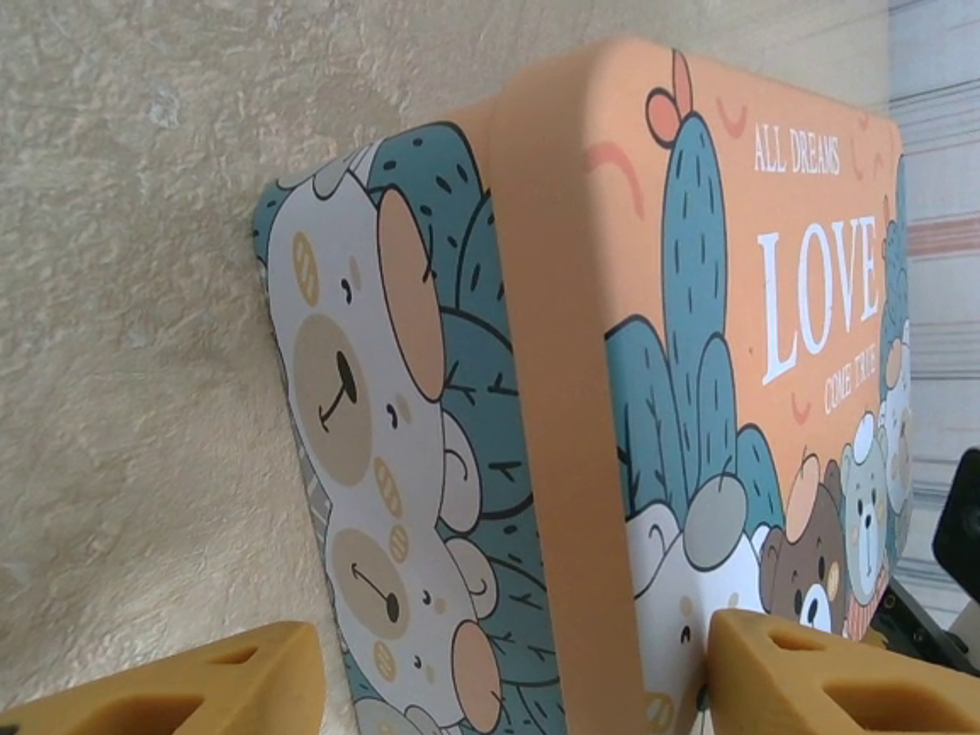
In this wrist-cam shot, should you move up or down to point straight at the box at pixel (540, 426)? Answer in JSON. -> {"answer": "up"}
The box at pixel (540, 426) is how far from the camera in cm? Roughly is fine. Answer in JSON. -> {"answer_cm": 9}
